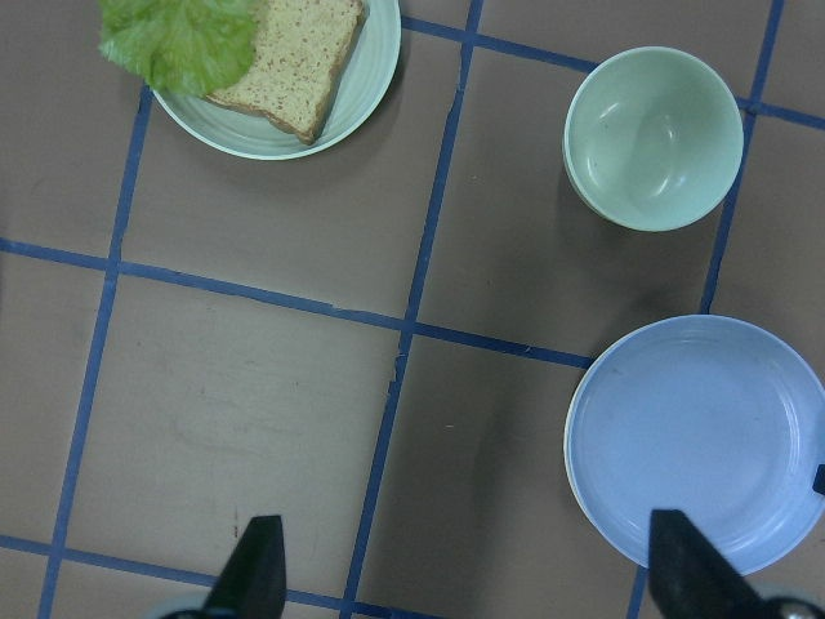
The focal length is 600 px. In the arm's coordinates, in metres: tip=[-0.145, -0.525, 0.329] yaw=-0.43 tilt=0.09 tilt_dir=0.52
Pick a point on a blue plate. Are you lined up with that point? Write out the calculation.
Blue plate: at (698, 415)
Going straight down, the gripper lands at: (411, 367)
Offset right in the image ≈ 0.241 m
Offset up in the image ≈ -0.045 m
Image right, in the arm's axes = (cos(yaw), sin(yaw)) = (cos(-0.43), sin(-0.43)) = (0.909, -0.417)
Image up, in the arm's axes = (-sin(yaw), cos(yaw)) = (0.417, 0.909)
Move = offset right × image right + offset up × image up = 0.241 × (0.909, -0.417) + (-0.045) × (0.417, 0.909) = (0.200, -0.141) m
New position = tip + move = (-0.145, -0.525) + (0.200, -0.141) = (0.055, -0.666) m
Distance to move = √(0.200² + (-0.141)²) = 0.245 m
Lined up (within 0.02 m)? 0.245 ≥ 0.02, so no
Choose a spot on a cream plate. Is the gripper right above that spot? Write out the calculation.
Cream plate: at (236, 134)
Going straight down, the gripper lands at: (411, 367)
Offset right in the image ≈ -0.136 m
Offset up in the image ≈ 0.186 m
Image right, in the arm's axes = (cos(yaw), sin(yaw)) = (cos(-0.43), sin(-0.43)) = (0.909, -0.417)
Image up, in the arm's axes = (-sin(yaw), cos(yaw)) = (0.417, 0.909)
Move = offset right × image right + offset up × image up = -0.136 × (0.909, -0.417) + 0.186 × (0.417, 0.909) = (-0.046, 0.226) m
New position = tip + move = (-0.145, -0.525) + (-0.046, 0.226) = (-0.191, -0.299) m
Distance to move = √((-0.046)² + 0.226²) = 0.231 m
Lined up (within 0.02 m)? 0.231 ≥ 0.02, so no
